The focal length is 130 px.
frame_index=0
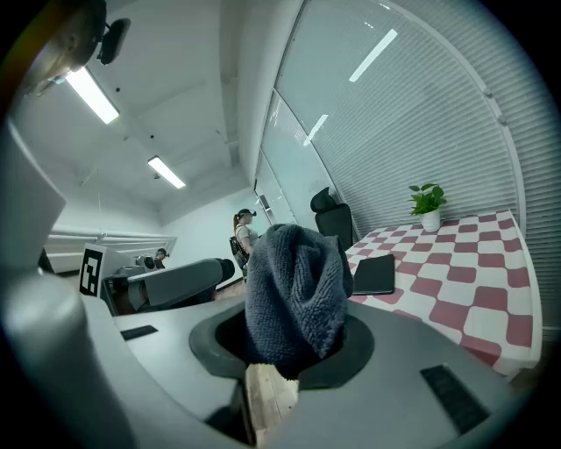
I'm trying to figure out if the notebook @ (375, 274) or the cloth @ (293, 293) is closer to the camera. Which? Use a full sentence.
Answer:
Between the notebook @ (375, 274) and the cloth @ (293, 293), the one closer to the camera is the cloth.
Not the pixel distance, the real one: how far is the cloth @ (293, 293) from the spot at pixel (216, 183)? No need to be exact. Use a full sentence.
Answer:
The distance of the cloth @ (293, 293) from the spot at pixel (216, 183) is about 4450 mm.
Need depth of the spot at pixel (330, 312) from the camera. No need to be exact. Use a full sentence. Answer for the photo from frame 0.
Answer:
The range from the camera to the spot at pixel (330, 312) is 59 mm.
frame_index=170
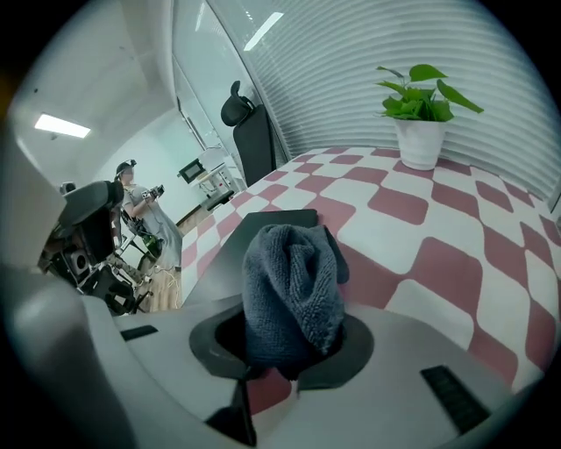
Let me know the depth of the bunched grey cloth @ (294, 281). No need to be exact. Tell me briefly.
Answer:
The bunched grey cloth @ (294, 281) sits 69 mm from the camera.
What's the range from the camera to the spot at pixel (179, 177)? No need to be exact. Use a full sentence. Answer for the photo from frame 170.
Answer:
By my estimate, the spot at pixel (179, 177) is 2670 mm from the camera.
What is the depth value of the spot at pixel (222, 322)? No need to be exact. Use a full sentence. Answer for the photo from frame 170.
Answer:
The spot at pixel (222, 322) is at a depth of 56 mm.
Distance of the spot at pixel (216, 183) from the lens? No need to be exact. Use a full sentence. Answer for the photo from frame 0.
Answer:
From where the picture was taken, the spot at pixel (216, 183) is about 3799 mm away.
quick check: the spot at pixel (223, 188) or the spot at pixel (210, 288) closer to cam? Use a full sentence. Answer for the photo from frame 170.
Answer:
Of the spot at pixel (223, 188) and the spot at pixel (210, 288), the camera is closer to the spot at pixel (210, 288).
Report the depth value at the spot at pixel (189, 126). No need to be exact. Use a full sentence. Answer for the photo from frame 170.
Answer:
The distance between the camera and the spot at pixel (189, 126) comes out to 2315 mm.
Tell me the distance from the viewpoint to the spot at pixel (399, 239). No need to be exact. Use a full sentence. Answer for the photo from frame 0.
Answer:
The spot at pixel (399, 239) appears at a camera distance of 519 mm.
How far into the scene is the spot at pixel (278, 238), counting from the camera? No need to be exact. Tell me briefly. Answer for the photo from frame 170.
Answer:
The depth of the spot at pixel (278, 238) is 80 mm.
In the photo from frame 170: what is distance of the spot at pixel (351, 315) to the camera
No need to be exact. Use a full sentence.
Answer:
By my estimate, the spot at pixel (351, 315) is 63 mm from the camera.
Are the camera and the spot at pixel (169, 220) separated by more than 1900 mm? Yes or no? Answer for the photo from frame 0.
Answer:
Yes
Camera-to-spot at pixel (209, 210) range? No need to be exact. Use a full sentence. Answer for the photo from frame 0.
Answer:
The camera is separated from the spot at pixel (209, 210) by 3680 mm.
